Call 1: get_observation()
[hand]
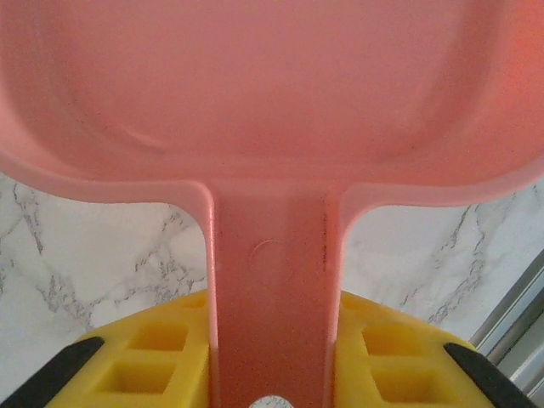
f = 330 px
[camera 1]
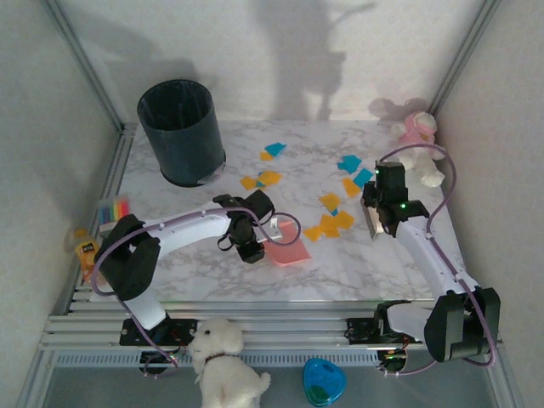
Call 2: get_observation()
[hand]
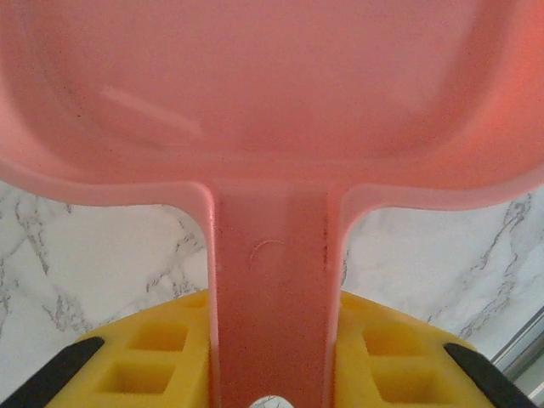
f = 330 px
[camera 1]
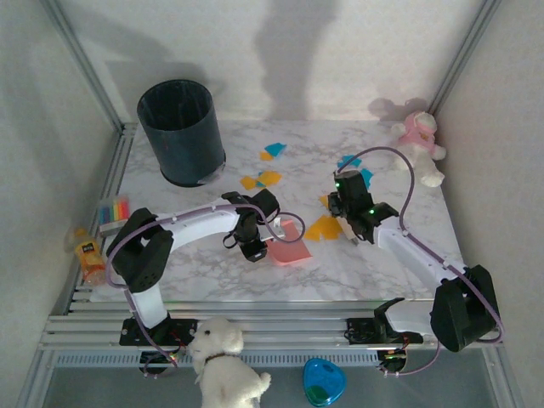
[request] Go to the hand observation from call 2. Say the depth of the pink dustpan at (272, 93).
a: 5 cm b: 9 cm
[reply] b
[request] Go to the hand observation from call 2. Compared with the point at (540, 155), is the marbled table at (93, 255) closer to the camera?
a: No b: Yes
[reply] a
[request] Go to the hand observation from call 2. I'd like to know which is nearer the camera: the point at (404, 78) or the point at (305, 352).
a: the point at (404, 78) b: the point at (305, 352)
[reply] b
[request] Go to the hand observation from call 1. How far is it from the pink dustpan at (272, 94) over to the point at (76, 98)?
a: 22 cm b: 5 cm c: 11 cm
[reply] b
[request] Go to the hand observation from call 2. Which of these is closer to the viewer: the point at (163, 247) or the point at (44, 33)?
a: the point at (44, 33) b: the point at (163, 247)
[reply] a
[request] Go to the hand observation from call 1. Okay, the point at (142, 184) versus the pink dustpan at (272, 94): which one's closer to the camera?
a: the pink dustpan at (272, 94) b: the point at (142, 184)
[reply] b
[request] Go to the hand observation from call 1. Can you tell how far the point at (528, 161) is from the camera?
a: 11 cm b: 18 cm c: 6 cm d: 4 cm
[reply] c
